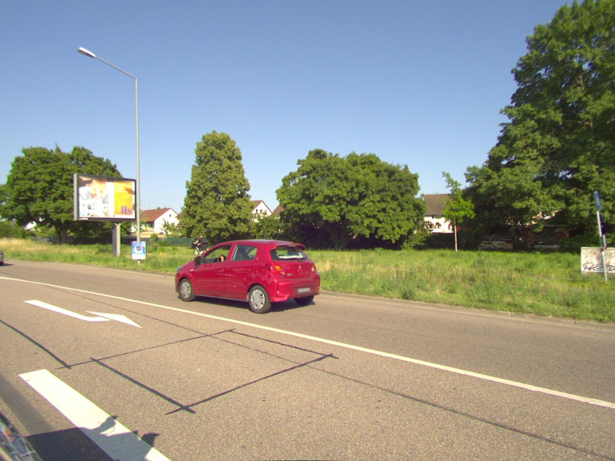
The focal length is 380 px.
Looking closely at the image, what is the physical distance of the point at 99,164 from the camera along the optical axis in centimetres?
5781

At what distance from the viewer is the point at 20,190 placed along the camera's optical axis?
50.3 metres

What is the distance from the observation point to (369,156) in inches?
1521

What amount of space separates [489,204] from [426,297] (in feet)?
110

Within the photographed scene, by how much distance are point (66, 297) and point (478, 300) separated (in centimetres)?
1011

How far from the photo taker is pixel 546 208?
29.6 m

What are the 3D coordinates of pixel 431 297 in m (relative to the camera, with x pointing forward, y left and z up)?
(8.88, -2.86, -1.50)

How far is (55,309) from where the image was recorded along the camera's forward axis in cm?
812

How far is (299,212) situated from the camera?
3820 centimetres

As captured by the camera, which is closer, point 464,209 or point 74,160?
point 464,209

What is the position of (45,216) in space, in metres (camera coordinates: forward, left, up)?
(55.40, 38.28, 2.07)

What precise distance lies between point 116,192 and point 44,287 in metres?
14.6

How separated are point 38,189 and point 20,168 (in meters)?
3.69

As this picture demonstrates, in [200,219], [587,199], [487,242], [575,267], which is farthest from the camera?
[200,219]

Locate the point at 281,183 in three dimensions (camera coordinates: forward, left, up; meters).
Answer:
(44.29, 3.02, 5.31)

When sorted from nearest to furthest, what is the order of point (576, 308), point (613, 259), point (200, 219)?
point (576, 308) < point (613, 259) < point (200, 219)

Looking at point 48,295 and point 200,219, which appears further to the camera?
point 200,219

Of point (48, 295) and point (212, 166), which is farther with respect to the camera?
point (212, 166)

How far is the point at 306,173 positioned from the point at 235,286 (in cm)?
3120

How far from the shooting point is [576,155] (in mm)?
28997

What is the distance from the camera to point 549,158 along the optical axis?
3179 cm

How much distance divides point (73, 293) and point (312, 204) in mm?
27724

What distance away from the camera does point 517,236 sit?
4314 cm
